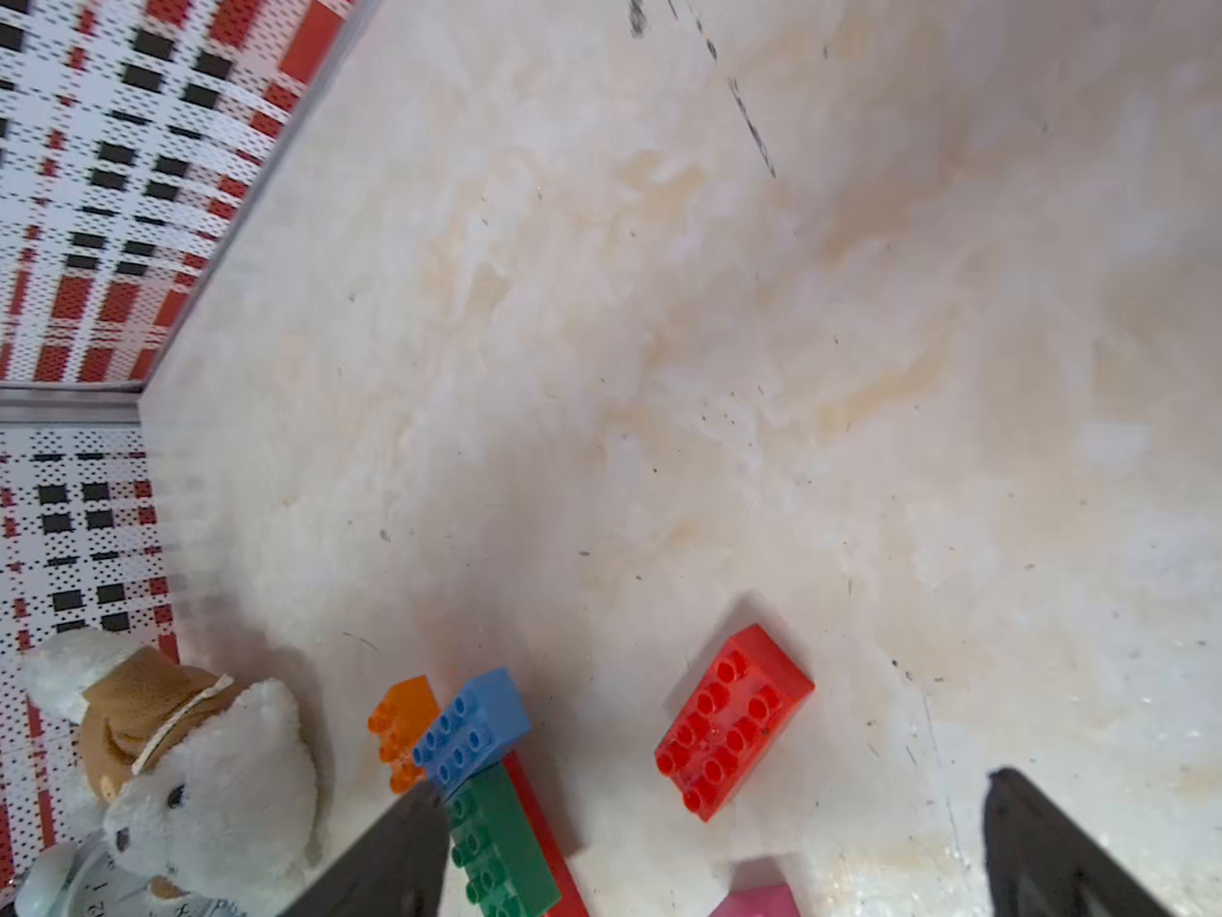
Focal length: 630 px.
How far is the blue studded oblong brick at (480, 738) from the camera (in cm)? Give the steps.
Real span: about 3.5 cm
Edge pixels: (448, 706), (501, 758)
Span in the image = sqrt((501 - 448)^2 + (758 - 706)^2) = 74 px
Distance from the camera = focal length * real span / span in the image = 630 * 3.5 / 74 = 29.8 cm
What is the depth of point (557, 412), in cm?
30.7
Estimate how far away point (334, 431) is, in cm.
43.8
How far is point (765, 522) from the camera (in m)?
0.242
